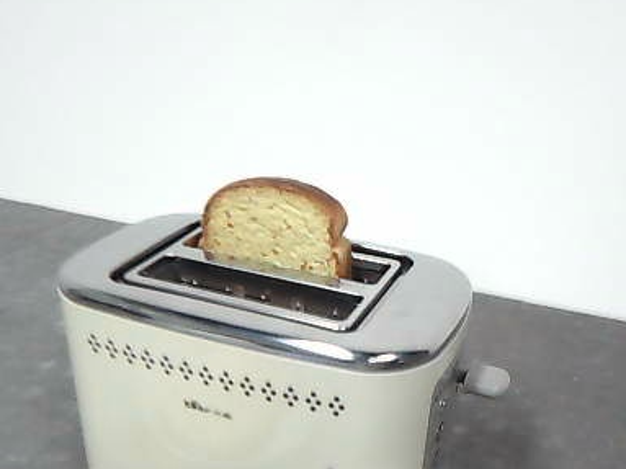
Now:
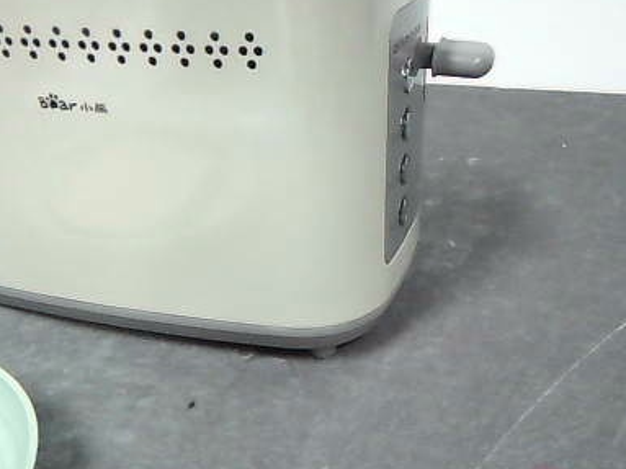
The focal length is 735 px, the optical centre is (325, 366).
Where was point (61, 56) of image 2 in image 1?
[205, 382]
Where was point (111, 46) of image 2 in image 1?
[242, 385]
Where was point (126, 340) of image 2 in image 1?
out of view
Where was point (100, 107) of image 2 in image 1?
[226, 415]
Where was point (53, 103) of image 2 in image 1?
[193, 406]
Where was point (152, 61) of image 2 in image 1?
[268, 399]
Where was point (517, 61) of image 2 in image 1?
[546, 283]
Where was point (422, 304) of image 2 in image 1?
out of view
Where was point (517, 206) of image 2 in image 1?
[528, 443]
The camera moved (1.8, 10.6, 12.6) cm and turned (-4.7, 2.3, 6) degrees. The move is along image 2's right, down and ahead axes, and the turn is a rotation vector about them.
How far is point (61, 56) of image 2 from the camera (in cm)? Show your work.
Same point in image 1: (205, 382)
Lens distortion: small
With the camera's turn undone = (205, 382) rotated by (4.7, -2.3, -6) degrees = (174, 336)
Parallax in y = 336 − 56 = 280 px
Pixels from centre = 336 − 366 = -30 px
Depth = (focal length × move down − pixels from centre × move ahead) ÷ parallax = (735 × 10.6 − (-30) × 12.6) ÷ 280 = (7791 − (-378)) ÷ 280 = 8169 ÷ 280 = 29.2 cm
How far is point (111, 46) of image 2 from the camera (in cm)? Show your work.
Same point in image 1: (242, 385)
Lens distortion: small
With the camera's turn undone = (242, 385) rotated by (4.7, -2.3, -6) degrees = (211, 335)
Parallax in y = 335 − 46 = 289 px
Pixels from centre = 335 − 366 = -31 px
Depth = (focal length × move down − pixels from centre × move ahead) ÷ parallax = (735 × 10.6 − (-31) × 12.6) ÷ 289 = (7791 − (-390.6)) ÷ 289 = 8181.6 ÷ 289 = 28.3 cm
